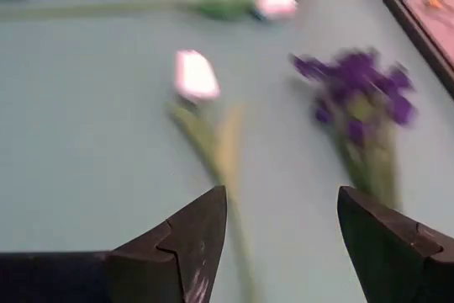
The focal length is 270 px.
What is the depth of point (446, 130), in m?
0.288
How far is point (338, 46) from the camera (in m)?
0.328
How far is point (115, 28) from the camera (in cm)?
29.0
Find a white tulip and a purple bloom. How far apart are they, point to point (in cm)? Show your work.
White tulip: pixel (196, 76), depth ≈ 23.8 cm
Purple bloom: pixel (355, 84), depth ≈ 23.9 cm
Offset across the image ≈ 13.9 cm
Depth offset = 23.9 - 23.8 = 0.1 cm
Total distance = √(offset across the image² + depth offset²) = √(13.9² + 0.1²) = 13.9 cm
